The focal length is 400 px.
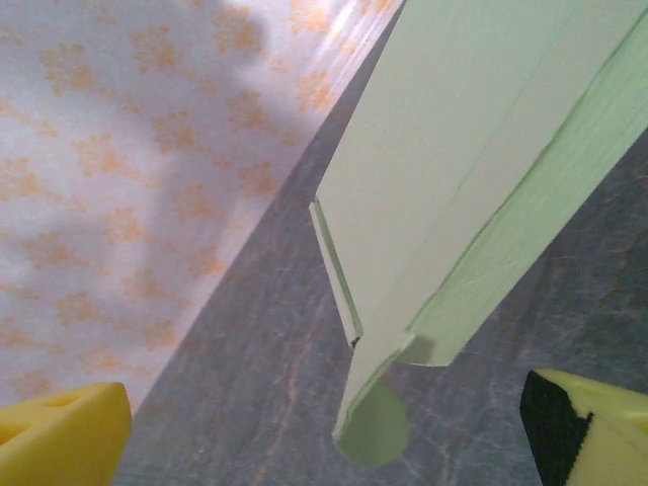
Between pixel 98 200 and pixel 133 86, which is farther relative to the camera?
pixel 98 200

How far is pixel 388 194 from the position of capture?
0.142 meters

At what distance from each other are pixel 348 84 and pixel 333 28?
7.0 centimetres

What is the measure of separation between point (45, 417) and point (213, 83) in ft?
1.573

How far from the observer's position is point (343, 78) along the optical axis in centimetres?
53.6

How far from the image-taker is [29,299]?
525 millimetres

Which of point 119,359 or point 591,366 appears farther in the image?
point 119,359

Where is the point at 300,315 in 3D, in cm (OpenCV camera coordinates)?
(-1.9, 7.2, 40.3)

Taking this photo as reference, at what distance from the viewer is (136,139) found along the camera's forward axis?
0.485 m

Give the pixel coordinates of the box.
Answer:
(446, 152)

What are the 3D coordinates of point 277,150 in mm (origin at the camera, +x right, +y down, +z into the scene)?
(-57, -129, 550)

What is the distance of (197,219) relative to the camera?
554 millimetres

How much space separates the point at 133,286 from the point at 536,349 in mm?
518

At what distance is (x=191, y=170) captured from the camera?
52.3cm

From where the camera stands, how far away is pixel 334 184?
19.3 centimetres

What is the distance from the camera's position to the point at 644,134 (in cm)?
21.9

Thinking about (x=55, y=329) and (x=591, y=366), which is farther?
(x=55, y=329)

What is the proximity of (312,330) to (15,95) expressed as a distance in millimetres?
405
